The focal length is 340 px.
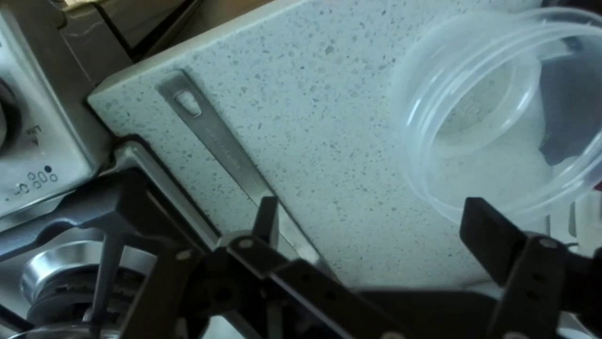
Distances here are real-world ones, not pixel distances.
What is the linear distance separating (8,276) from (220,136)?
228 mm

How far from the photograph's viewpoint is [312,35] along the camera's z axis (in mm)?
198

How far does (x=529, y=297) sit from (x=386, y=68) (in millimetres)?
162

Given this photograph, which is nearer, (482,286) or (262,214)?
(262,214)

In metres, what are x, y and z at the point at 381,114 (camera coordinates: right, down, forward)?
(0.052, -0.038, 0.233)

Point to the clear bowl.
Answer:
[494, 120]

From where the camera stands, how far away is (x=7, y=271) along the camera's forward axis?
28.4 centimetres

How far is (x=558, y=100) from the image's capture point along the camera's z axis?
0.221m

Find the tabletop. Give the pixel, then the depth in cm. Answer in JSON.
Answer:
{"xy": [329, 137], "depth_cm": 23.8}

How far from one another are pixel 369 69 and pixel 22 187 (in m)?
0.216

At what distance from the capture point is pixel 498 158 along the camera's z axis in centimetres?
26.7

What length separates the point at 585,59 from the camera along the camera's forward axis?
0.178 meters

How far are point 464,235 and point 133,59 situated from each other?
0.920 feet

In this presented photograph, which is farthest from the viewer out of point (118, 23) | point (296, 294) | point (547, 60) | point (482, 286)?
point (482, 286)

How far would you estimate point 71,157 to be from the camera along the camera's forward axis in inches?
7.66

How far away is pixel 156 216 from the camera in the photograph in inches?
8.88

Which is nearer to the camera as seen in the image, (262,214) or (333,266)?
(262,214)

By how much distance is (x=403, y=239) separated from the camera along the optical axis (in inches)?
12.19

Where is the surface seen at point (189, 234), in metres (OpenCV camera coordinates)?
(-0.082, 0.046, 0.249)
